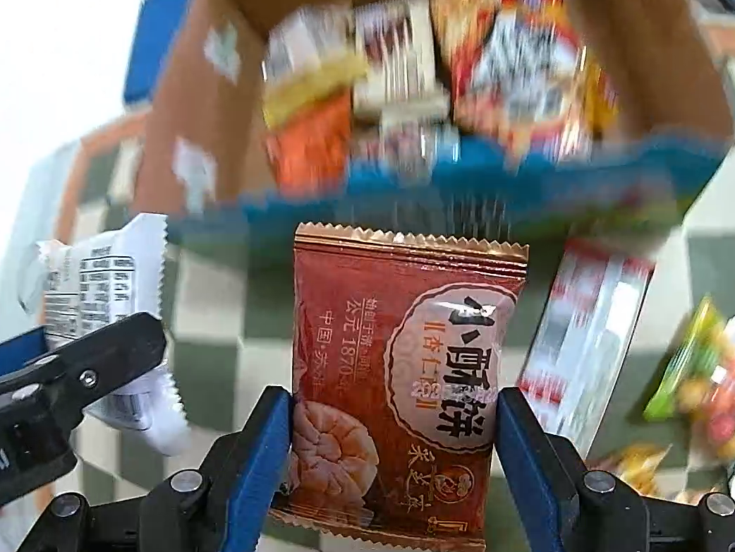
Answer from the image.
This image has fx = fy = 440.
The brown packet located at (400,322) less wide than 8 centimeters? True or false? true
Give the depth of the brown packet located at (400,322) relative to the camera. 10.5 centimeters
